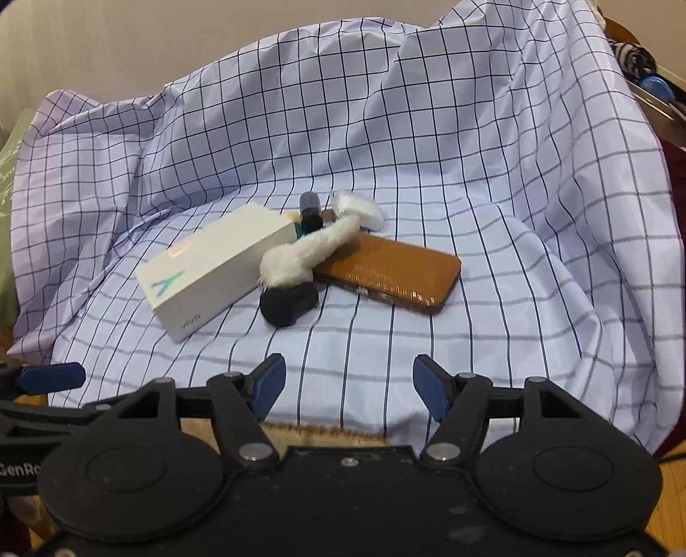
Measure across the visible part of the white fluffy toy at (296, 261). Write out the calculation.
Physical span ≈ 9.8 cm
Opposite edges: (260, 278), (351, 238)
Apparent span = √((351 − 260)² + (278 − 238)²) = 99 px
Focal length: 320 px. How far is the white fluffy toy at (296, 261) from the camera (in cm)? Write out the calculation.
Depth = focal length × physical span / apparent span = 320 × 9.8 / 99 = 31.7 cm
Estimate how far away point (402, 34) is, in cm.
36.8
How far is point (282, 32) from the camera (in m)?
0.39
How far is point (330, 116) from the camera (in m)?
0.45
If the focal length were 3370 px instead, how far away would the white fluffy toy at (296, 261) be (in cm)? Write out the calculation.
Depth = focal length × physical span / apparent span = 3370 × 9.8 / 99 = 333.6 cm
